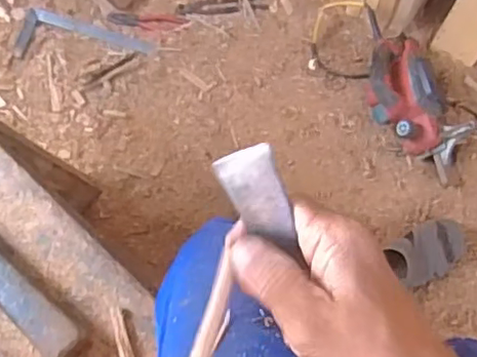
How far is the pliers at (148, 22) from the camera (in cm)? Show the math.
Edge pixels: (107, 19), (188, 23)
True size across the line of sight ≈ 19.6 cm
Size in the image = √((188 − 107)² + (23 − 19)²) = 81 px
Focal length ≈ 600 px
Distance = focal length × true size ÷ size in the image = 600 × 19.6 ÷ 81 = 145.2 cm
